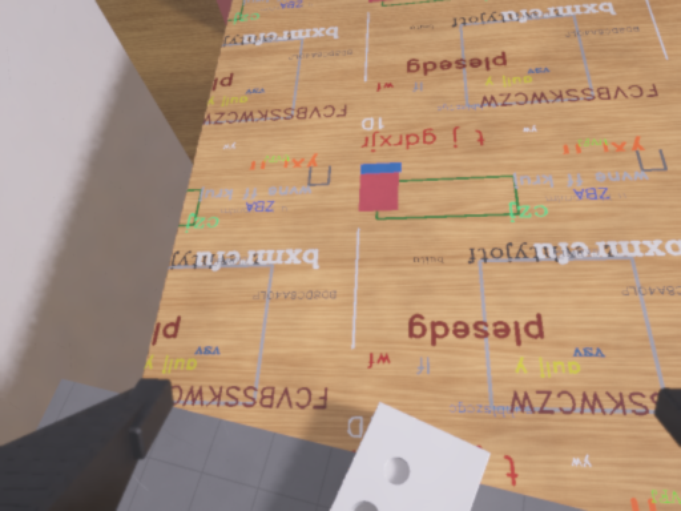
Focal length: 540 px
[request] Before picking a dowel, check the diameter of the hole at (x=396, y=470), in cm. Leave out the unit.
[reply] 1.6
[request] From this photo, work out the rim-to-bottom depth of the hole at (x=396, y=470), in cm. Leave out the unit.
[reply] 0.7
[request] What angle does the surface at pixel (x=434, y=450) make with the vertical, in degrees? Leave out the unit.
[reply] 90
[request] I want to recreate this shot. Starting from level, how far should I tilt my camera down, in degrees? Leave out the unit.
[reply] 59
